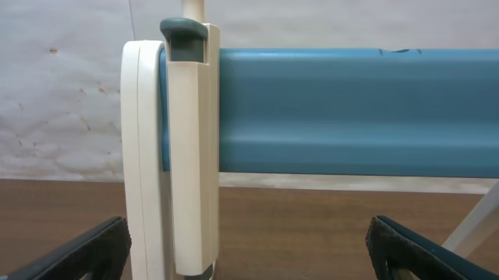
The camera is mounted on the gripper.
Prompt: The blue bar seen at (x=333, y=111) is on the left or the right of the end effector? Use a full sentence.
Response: The side of the gripper that the blue bar seen at (x=333, y=111) is on is the right.

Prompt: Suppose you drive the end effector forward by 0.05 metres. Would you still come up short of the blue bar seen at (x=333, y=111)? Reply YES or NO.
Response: YES

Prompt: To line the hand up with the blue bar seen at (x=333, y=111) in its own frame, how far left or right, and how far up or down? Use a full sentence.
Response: To line the gripper up with the blue bar seen at (x=333, y=111) in its own frame, it should move 0.047 metres right and 0.020 metres up.

